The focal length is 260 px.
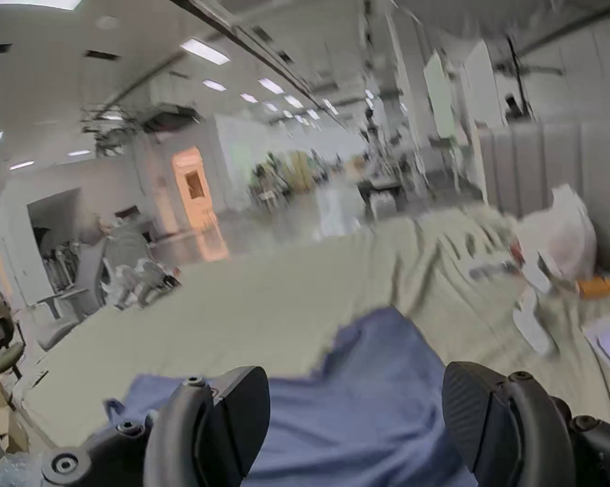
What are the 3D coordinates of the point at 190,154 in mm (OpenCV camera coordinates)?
(-3357, -2509, 7006)

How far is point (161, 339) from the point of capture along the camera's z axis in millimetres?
677

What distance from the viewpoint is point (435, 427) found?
0.742ft

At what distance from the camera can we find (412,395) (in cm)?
30.6

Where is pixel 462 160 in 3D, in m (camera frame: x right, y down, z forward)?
(2.495, -1.388, 3.625)

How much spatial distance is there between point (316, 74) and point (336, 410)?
26.032 feet

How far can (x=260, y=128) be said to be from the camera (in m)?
6.94

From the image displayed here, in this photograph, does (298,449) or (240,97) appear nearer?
(298,449)

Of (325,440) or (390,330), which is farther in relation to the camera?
(390,330)

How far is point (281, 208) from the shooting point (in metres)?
6.15

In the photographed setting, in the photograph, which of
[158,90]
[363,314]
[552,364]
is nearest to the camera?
[552,364]

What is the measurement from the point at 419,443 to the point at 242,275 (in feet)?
2.87

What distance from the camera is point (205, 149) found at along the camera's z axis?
696.4 cm

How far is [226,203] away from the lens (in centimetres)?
726.0

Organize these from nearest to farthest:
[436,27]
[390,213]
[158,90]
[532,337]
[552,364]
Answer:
[552,364]
[532,337]
[436,27]
[390,213]
[158,90]

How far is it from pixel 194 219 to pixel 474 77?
24.019 ft

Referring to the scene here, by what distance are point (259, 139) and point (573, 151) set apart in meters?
7.40

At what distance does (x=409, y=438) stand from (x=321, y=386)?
0.18 metres

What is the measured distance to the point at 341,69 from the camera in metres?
6.35

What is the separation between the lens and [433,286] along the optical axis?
1.807 feet

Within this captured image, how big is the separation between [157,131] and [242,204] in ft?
11.09

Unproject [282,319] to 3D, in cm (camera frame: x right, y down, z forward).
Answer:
(-5.7, 18.0, 61.8)
